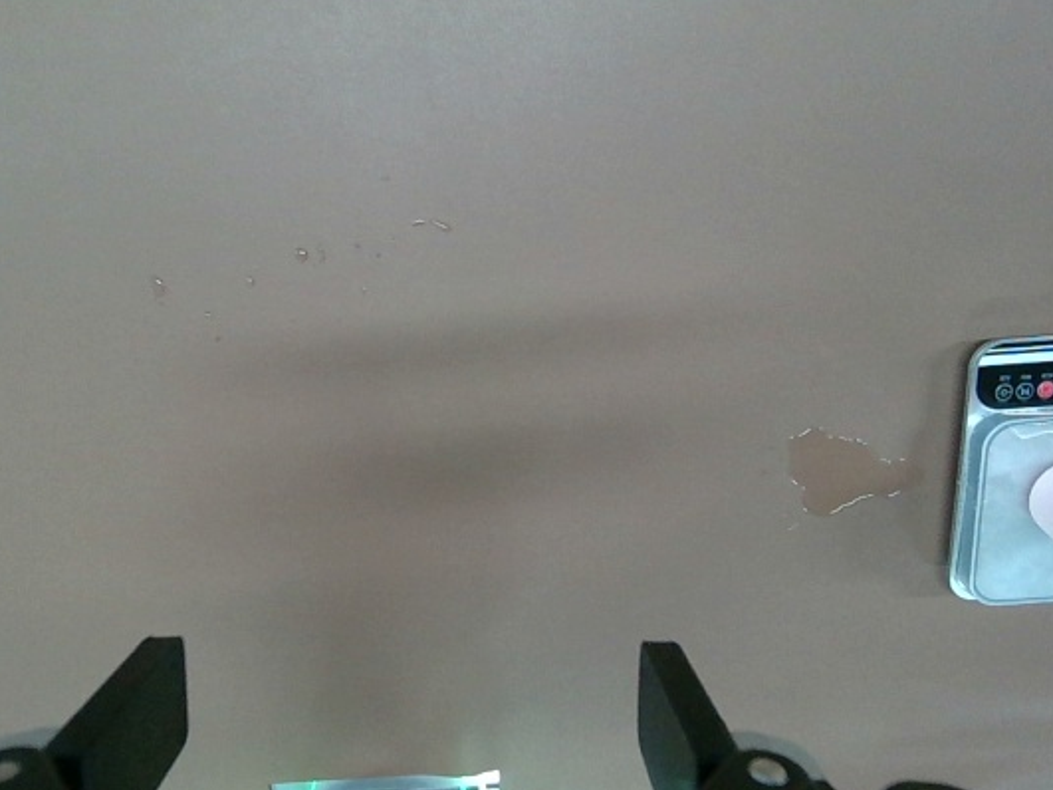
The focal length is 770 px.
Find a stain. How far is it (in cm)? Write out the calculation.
Location: (841, 471)
Endpoints: (790, 472), (921, 472)
Apparent size = 921 - 790 = 131 px
Physical size ≈ 9.8 cm
Distance = focal length × physical size / apparent size = 770 × 9.8 / 131 = 57.6 cm
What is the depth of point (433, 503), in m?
0.572
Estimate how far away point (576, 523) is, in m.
0.577
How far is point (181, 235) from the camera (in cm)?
51.9
